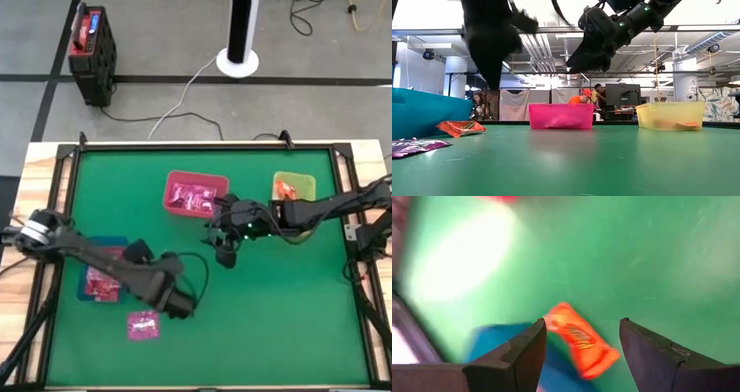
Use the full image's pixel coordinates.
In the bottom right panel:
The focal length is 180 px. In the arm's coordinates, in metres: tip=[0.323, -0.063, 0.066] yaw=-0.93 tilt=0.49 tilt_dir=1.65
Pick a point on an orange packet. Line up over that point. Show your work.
Orange packet: at (580, 340)
Spot straight below the gripper: (608, 308)
Offset right in the picture ~ -0.025 m
Offset up in the picture ~ -0.031 m
Picture right, in the arm's axes = (cos(yaw), sin(yaw)) = (cos(-0.93), sin(-0.93)) = (0.598, -0.802)
Picture up, in the arm's axes = (-sin(yaw), cos(yaw)) = (0.802, 0.598)
Move = offset right * picture right + offset up * picture up = -0.025 * (0.598, -0.802) + (-0.031) * (0.802, 0.598) = (-0.040, 0.002) m
New position = tip + move = (0.323, -0.063) + (-0.040, 0.002) = (0.283, -0.061) m
Length of the move = sqrt((-0.040)**2 + 0.002**2) = 0.040 m
Lined up to begin with (within 0.02 m)? 0.040 >= 0.02, so no
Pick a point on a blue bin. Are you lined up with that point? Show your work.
Blue bin: at (491, 339)
Spot straight below the gripper: (608, 308)
Offset right in the picture ~ -0.103 m
Offset up in the picture ~ -0.029 m
Picture right, in the arm's axes = (cos(yaw), sin(yaw)) = (cos(-0.93), sin(-0.93)) = (0.598, -0.802)
Picture up, in the arm's axes = (-sin(yaw), cos(yaw)) = (0.802, 0.598)
Move = offset right * picture right + offset up * picture up = -0.103 * (0.598, -0.802) + (-0.029) * (0.802, 0.598) = (-0.085, 0.065) m
New position = tip + move = (0.323, -0.063) + (-0.085, 0.065) = (0.238, 0.002) m
Length of the move = sqrt((-0.085)**2 + 0.065**2) = 0.107 m
Lined up (within 0.02 m)? 0.107 >= 0.02, so no
